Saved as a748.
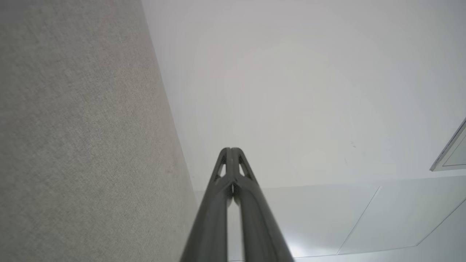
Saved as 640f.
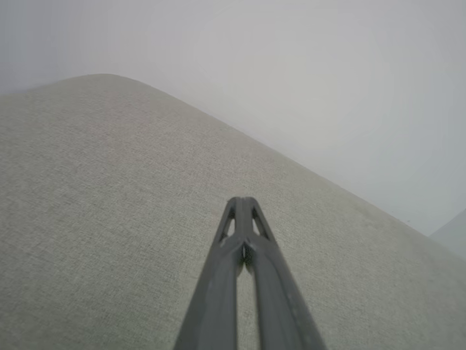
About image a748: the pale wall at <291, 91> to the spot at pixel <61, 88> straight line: 53.2 centimetres
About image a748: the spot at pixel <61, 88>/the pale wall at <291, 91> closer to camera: The spot at pixel <61, 88>
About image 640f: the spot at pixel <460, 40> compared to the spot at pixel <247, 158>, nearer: The spot at pixel <247, 158>
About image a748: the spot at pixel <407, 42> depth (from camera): 42.9 centimetres
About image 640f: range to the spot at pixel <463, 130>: 57.2 centimetres
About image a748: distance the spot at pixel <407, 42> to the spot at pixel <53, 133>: 68.8 centimetres
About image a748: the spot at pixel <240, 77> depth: 54.9 centimetres
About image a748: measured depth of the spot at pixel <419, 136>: 60.0 centimetres
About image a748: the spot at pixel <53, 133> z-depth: 13.6 centimetres
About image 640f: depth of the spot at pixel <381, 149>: 62.9 centimetres
